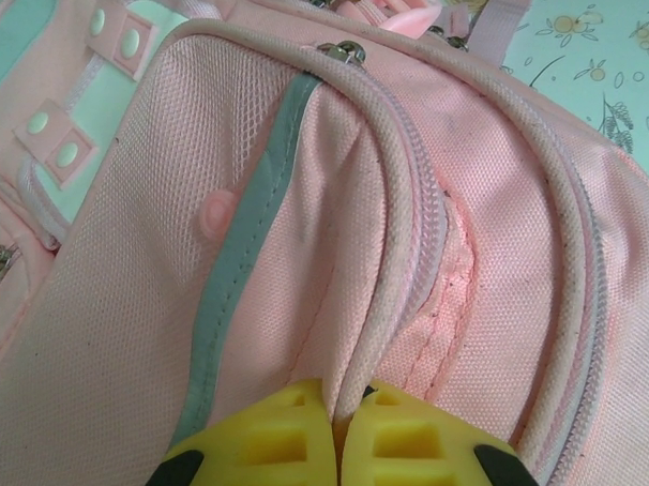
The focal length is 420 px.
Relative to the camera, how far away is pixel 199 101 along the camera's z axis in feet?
0.420

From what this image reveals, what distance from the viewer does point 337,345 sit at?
0.081 m

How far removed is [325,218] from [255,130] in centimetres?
3.6

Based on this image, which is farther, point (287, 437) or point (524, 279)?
point (524, 279)

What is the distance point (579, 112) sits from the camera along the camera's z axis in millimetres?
252

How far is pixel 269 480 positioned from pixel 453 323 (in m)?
0.055

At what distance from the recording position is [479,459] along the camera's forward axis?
0.195 ft

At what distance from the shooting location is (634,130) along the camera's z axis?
0.243 m

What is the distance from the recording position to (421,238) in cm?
8.4

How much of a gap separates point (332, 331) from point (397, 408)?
0.019 metres

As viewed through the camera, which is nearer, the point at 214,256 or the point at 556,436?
the point at 556,436

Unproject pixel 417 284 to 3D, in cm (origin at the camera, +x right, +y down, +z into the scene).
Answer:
(1.9, 0.8, 8.4)

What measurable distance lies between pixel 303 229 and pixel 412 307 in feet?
0.109

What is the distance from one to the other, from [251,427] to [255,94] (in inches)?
3.36

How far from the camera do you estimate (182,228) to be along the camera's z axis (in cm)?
12.5

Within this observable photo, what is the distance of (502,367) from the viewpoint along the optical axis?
0.311 ft

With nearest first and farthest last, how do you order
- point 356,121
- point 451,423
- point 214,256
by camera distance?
point 451,423 < point 356,121 < point 214,256

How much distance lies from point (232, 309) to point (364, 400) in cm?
4.5

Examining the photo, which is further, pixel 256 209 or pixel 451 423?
pixel 256 209

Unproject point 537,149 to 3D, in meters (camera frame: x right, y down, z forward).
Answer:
(0.051, -0.023, 0.100)

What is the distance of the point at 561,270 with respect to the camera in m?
0.094

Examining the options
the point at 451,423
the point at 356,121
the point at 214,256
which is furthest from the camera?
the point at 214,256

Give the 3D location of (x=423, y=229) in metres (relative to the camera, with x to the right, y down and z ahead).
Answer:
(0.020, -0.003, 0.085)
